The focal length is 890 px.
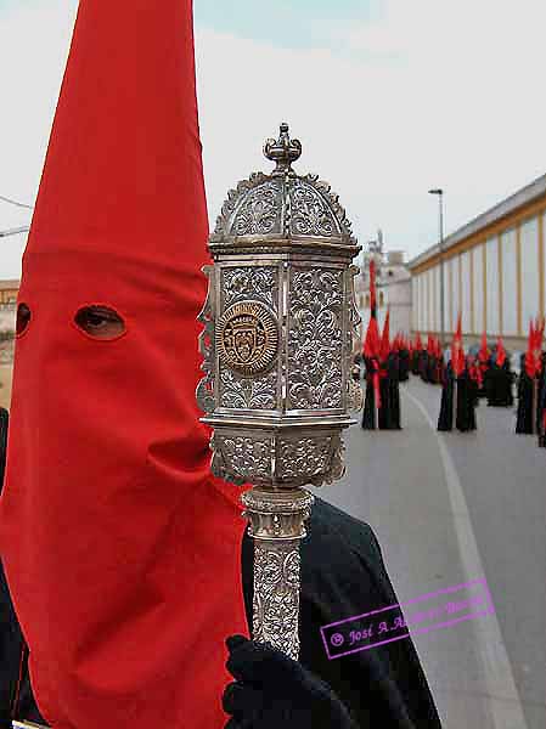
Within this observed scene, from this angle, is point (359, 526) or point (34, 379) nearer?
point (34, 379)

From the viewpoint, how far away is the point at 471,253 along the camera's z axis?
3225 cm

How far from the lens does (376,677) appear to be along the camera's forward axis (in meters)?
1.77

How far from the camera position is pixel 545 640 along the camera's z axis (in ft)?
15.0

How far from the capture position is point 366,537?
2.01 m

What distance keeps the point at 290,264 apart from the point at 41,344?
547 millimetres

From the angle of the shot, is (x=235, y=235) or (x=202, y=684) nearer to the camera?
(x=235, y=235)

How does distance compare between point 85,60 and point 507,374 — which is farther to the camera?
point 507,374

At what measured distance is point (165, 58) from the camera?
159 centimetres

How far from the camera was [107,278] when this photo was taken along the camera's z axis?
57.0 inches

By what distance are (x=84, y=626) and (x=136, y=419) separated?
333mm

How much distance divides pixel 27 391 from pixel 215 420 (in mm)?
477

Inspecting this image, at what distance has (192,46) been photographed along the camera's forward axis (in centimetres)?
164

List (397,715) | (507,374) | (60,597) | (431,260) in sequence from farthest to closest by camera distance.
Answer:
(431,260)
(507,374)
(397,715)
(60,597)

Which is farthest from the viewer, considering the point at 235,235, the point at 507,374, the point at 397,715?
the point at 507,374

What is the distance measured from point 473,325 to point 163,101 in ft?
99.0

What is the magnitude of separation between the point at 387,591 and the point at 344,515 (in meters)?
0.20

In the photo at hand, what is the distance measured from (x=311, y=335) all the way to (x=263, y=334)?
6 cm

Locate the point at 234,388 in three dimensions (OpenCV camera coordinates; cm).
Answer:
(-5, 3, 112)

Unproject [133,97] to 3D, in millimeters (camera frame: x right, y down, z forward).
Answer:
(-240, -458, 1528)

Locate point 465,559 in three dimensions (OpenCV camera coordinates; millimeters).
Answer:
(1305, 1326, 6051)

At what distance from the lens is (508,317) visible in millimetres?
26047

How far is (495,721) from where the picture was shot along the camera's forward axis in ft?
12.2
